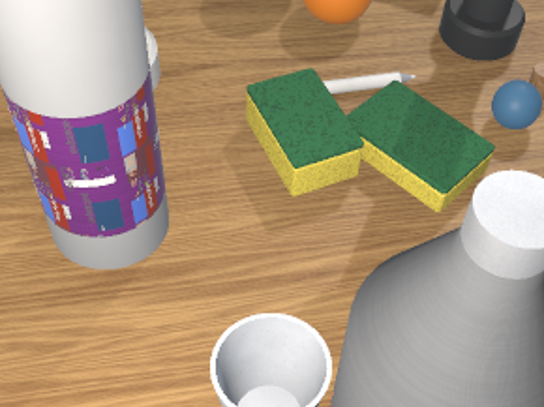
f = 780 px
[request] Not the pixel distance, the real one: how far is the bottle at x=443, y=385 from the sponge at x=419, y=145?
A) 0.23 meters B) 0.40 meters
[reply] B
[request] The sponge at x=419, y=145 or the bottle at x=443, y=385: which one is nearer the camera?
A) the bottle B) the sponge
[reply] A
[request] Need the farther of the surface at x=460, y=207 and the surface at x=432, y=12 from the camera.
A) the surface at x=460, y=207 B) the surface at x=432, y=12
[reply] B
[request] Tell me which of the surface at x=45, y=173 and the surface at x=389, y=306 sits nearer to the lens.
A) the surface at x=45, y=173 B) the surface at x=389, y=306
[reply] B
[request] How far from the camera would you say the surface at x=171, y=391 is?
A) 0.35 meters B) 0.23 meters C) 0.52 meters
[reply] C
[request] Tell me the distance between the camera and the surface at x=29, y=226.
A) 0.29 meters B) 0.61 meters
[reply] B
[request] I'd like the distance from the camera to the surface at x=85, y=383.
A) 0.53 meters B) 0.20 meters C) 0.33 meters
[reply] A
